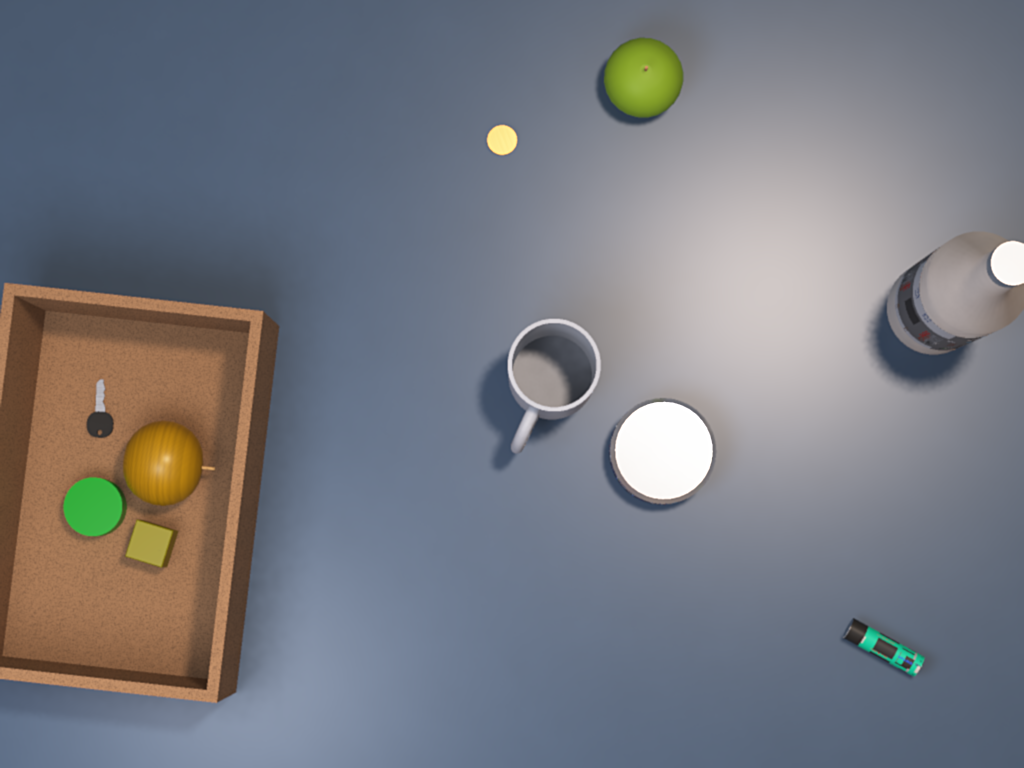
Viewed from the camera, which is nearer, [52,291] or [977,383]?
[52,291]

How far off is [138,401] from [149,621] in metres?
0.179

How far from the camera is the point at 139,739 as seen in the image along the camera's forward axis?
72.56 inches

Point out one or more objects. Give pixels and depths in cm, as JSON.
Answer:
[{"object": "coin", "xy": [502, 140], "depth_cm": 187.5}, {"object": "battery", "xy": [883, 647], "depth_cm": 182.9}]

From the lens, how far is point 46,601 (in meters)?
1.848

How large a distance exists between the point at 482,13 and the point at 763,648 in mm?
570

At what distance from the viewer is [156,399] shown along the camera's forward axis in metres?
1.859

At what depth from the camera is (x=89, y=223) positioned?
1.873 metres

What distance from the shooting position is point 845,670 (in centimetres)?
184.6

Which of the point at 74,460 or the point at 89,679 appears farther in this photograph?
the point at 74,460

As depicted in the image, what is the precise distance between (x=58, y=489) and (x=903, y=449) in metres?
0.689

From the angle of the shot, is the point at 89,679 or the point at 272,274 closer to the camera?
the point at 89,679

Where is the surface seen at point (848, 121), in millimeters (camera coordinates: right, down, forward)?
(277, -216, 1877)

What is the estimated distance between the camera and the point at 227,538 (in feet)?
5.691

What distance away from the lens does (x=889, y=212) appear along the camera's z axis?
187.2 centimetres

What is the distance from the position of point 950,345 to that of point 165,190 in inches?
25.50

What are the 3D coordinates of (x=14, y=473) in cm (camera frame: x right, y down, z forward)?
(-39.7, 7.1, 181.6)

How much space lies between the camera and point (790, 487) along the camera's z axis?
1856 millimetres
